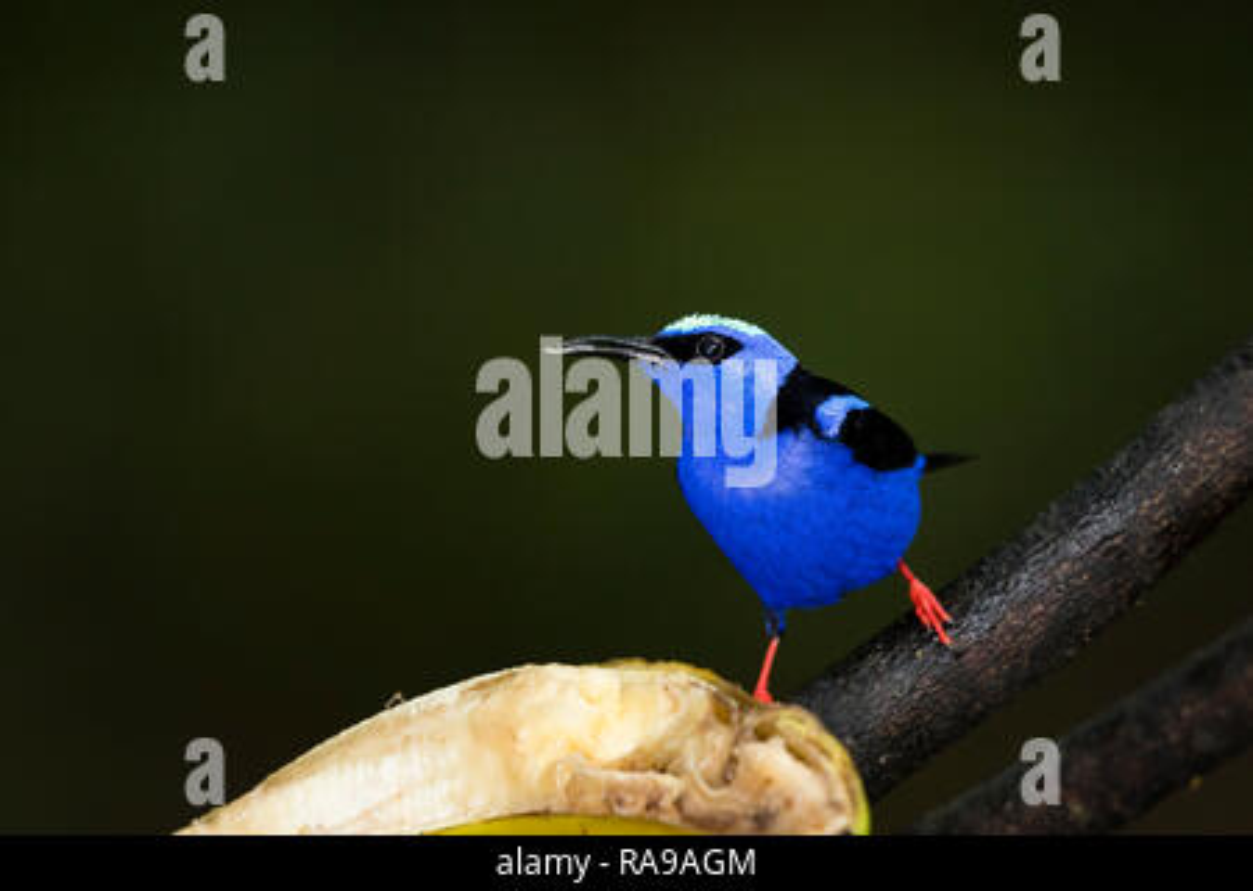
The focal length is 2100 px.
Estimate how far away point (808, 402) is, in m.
0.409
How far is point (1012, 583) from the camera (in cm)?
38.0
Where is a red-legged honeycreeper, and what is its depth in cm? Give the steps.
Location: (811, 477)
Edges: (664, 329), (942, 641)
Size in the image = sqrt((942 - 664)**2 + (641 - 329)**2) = 418 px
Actual size ~ 8.1 cm
Distance = focal length * actual size / size in the image = 2100 * 8.1 / 418 = 40.7 cm
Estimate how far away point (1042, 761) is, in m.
0.327
